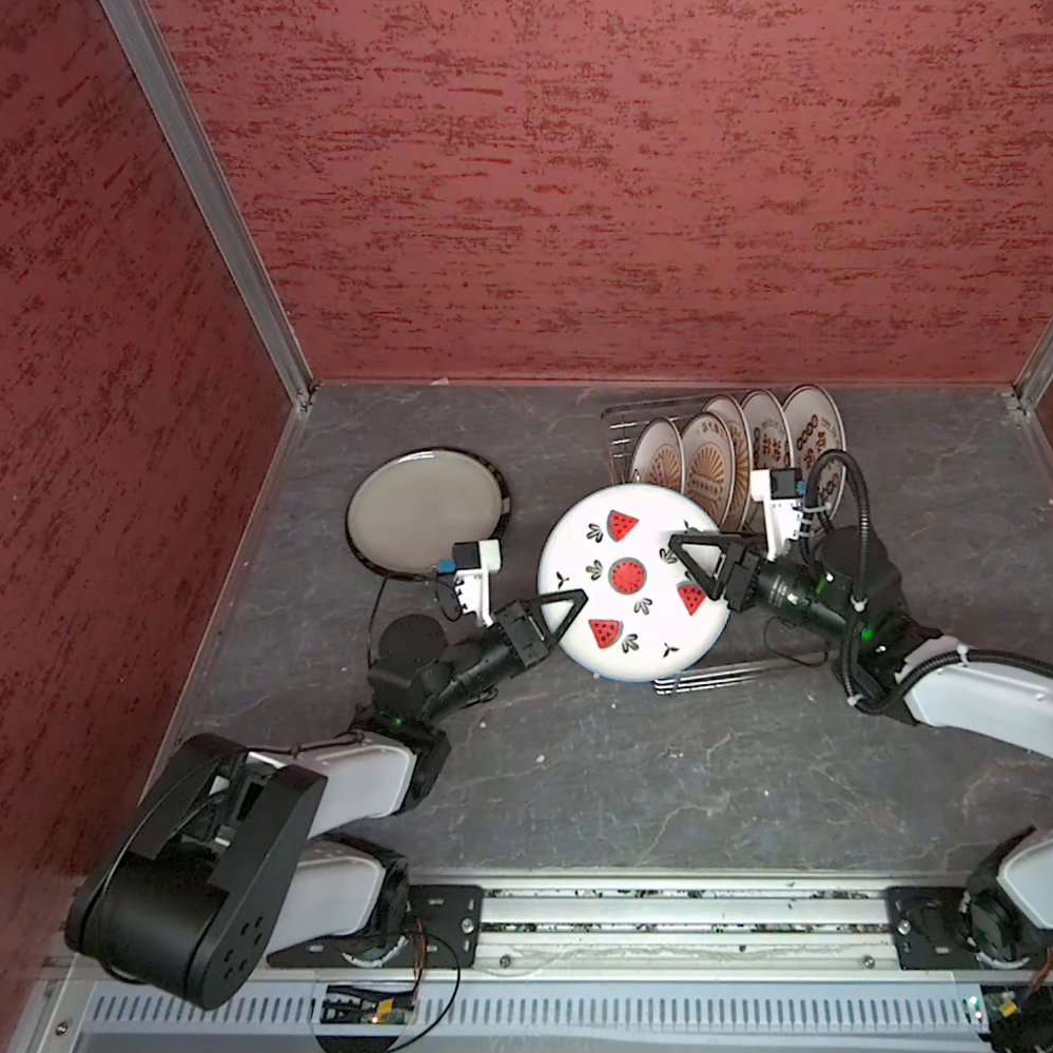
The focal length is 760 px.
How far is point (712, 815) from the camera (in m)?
0.825
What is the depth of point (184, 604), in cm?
96.4
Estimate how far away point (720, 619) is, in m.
0.796
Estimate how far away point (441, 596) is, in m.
0.785
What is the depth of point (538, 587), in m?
0.804
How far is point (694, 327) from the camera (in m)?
1.190
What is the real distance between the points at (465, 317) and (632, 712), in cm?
64.4
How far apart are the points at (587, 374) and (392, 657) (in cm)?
71.0
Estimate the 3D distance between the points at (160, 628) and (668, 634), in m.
0.608
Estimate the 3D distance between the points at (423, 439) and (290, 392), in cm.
26.8
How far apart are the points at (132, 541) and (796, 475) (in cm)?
73.8
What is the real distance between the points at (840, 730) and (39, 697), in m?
0.824
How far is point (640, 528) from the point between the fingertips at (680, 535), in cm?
4.6
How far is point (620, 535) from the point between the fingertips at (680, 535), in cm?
6.6
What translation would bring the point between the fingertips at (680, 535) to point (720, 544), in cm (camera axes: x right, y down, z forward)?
3.5, 0.1, -7.1
